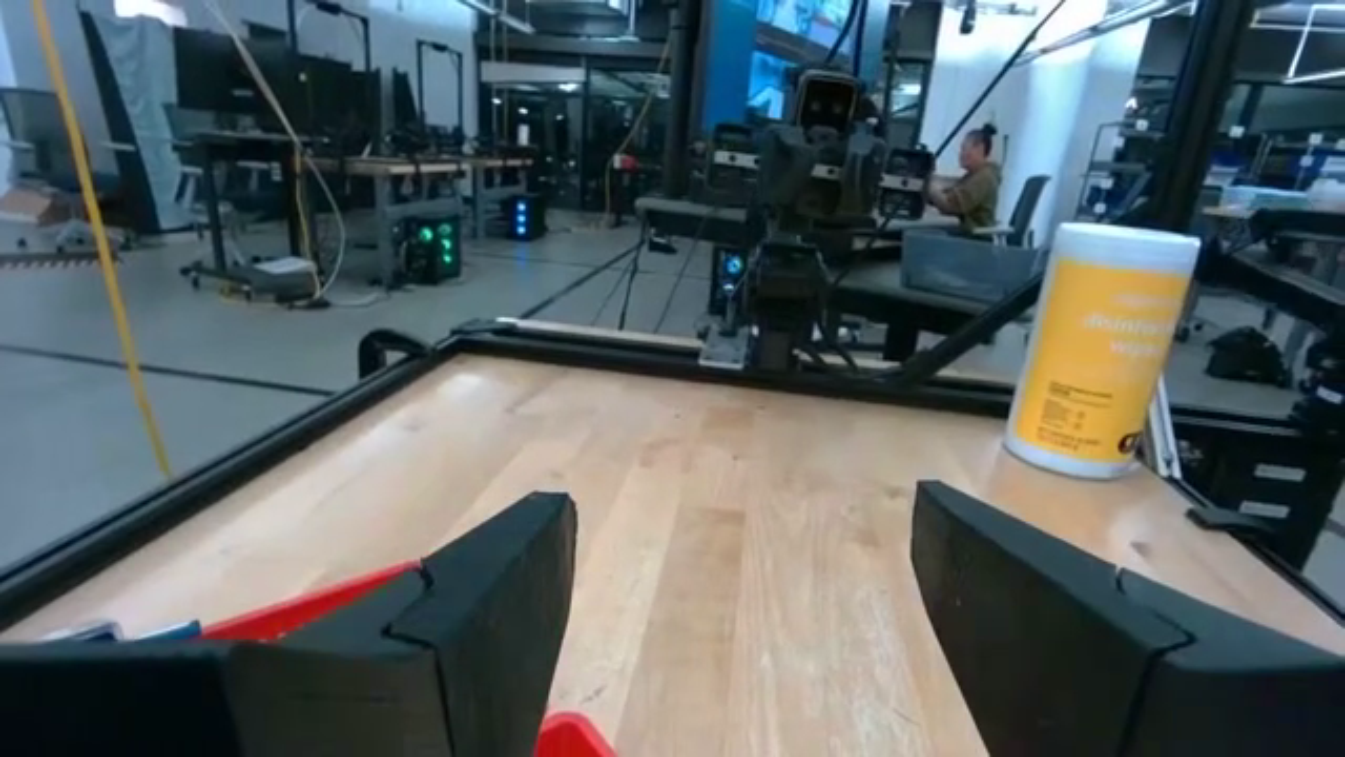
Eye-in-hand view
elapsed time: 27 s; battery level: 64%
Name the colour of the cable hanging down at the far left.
Yellow
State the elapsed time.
27 s
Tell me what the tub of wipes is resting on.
The tub of wipes is on the wooden tabletop.
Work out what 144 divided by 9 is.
16
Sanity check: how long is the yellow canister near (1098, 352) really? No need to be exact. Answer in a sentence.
Physically, the yellow canister near (1098, 352) is about 21 centimeters in length.
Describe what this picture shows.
A gripper's two dark fingers reach over a light wooden table holding a cylindrical container and a red object, with a person seated among desks and equipment in the background.
